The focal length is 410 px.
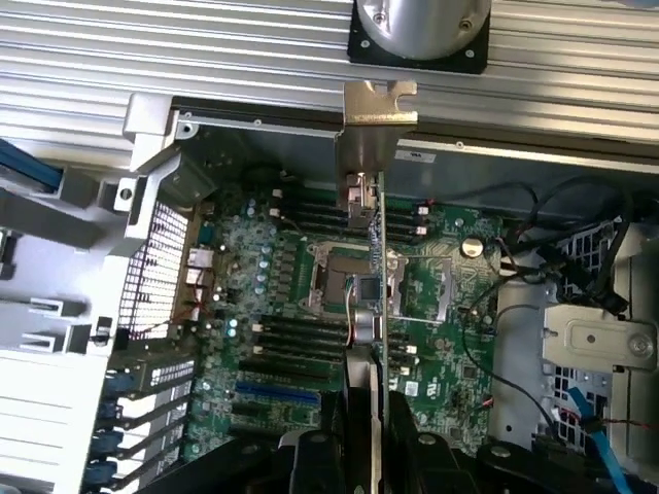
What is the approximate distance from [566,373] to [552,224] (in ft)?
0.476

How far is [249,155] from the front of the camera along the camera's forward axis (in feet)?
1.166

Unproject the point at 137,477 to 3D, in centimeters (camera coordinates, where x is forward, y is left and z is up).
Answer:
(30.5, 14.6, -17.2)

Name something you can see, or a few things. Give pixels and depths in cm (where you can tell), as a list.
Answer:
- CPU socket (336, 278): 40.6 cm
- gpu (377, 268)

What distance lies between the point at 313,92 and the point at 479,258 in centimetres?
26.2

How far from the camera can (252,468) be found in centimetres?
8.7

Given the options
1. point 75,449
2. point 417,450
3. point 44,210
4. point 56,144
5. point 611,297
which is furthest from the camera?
point 56,144

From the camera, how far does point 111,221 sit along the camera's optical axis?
44.6cm

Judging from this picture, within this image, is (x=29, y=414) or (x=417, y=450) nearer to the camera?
(x=417, y=450)

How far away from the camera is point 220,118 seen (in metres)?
0.281

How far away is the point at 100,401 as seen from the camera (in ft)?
0.831

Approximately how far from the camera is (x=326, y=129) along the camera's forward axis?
0.904ft

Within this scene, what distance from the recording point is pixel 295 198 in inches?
16.48

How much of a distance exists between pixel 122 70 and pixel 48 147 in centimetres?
12.6

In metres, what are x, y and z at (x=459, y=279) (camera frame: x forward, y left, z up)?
(0.402, -0.130, -0.027)

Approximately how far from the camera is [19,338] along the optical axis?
1.400 feet

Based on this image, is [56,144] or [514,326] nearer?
[514,326]

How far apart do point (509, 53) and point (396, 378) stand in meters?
0.386
